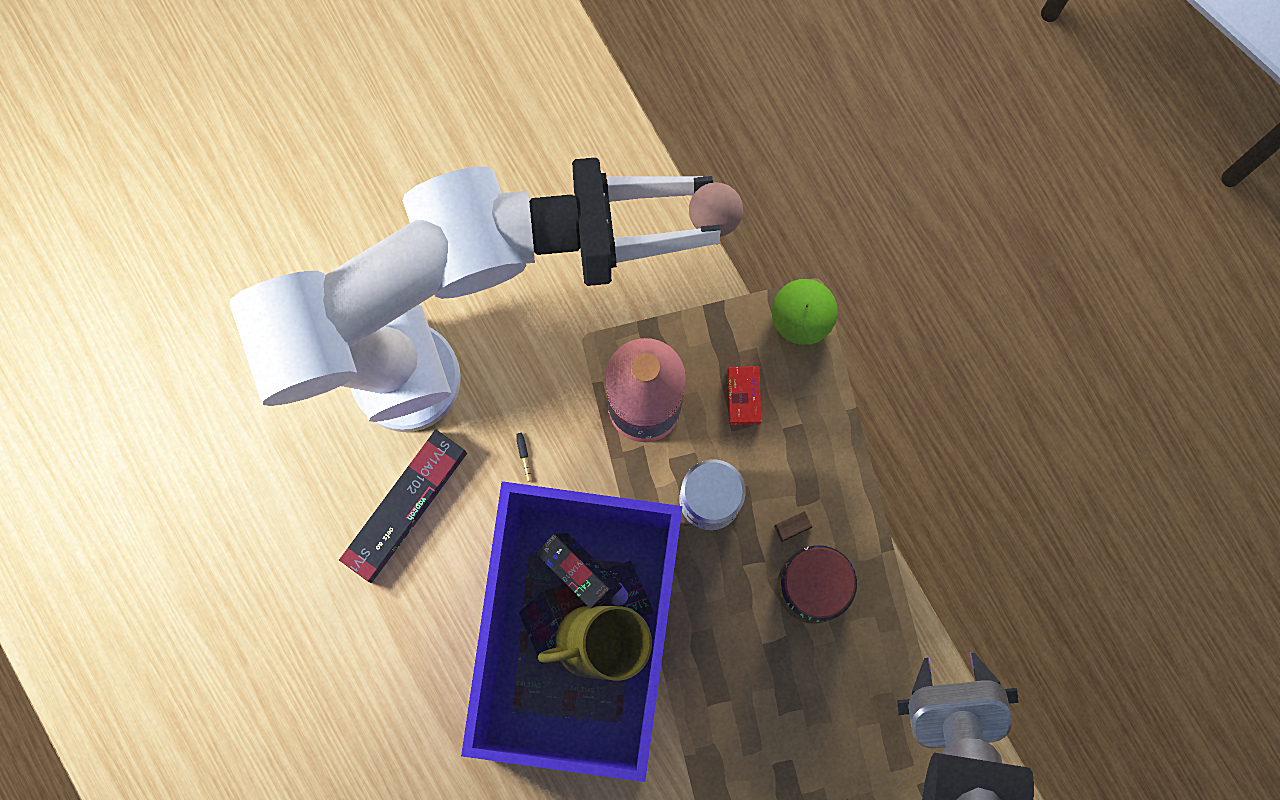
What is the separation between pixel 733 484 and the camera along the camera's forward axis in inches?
96.58

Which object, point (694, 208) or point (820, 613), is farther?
point (820, 613)

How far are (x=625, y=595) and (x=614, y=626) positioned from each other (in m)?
0.038

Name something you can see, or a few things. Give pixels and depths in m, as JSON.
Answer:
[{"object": "block", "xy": [793, 526], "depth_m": 2.530}, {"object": "jar", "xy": [817, 584], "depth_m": 2.451}]

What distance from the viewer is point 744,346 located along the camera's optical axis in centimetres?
258.6

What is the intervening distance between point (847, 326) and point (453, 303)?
87.9cm

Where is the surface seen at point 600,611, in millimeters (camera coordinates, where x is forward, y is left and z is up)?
(2316, 43, -229)

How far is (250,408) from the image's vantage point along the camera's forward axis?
2575 mm

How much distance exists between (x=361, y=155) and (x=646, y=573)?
618mm

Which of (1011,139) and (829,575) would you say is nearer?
(829,575)

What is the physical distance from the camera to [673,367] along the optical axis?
7.623 ft

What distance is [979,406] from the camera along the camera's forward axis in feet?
10.720

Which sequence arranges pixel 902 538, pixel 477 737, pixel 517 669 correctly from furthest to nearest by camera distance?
pixel 902 538 → pixel 517 669 → pixel 477 737

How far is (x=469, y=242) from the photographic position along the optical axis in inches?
85.54

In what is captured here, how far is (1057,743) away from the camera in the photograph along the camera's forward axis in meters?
3.198

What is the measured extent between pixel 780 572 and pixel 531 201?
1.906 ft

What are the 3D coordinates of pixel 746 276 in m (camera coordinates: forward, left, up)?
(3.294, -0.164, 0.190)

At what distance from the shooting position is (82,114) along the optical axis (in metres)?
2.625
